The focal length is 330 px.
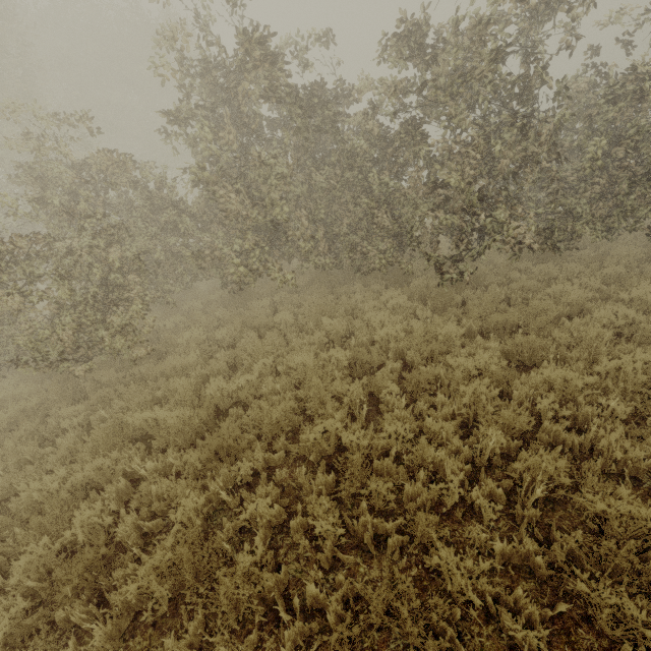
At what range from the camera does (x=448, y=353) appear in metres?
6.80

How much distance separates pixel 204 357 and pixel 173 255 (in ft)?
13.9

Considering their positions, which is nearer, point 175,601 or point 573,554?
point 573,554

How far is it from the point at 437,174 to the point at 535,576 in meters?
7.51

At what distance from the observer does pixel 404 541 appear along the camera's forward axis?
3.68m

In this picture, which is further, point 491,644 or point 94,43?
point 94,43

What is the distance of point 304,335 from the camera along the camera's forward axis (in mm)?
8258

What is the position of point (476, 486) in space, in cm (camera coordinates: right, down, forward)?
(181, 193, 390)

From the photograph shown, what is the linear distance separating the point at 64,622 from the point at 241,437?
2.57 m

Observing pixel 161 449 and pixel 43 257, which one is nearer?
pixel 161 449

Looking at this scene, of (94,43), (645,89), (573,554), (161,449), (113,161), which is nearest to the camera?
(573,554)

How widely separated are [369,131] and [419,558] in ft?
28.8

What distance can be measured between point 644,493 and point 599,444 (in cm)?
71

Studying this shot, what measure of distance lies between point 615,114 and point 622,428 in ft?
21.5

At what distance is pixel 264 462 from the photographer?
4.94m

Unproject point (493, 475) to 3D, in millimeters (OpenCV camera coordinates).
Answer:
(2194, 1955, 4242)

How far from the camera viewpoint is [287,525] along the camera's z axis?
413cm

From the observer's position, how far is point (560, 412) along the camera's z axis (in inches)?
197

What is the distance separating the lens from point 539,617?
295 centimetres

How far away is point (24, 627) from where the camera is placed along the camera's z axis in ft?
11.6

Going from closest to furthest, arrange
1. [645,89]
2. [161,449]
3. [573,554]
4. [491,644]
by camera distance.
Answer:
[491,644] < [573,554] < [161,449] < [645,89]

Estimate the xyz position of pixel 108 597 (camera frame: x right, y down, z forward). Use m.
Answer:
(-2.34, 2.93, 3.50)

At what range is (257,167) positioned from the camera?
7.89 m
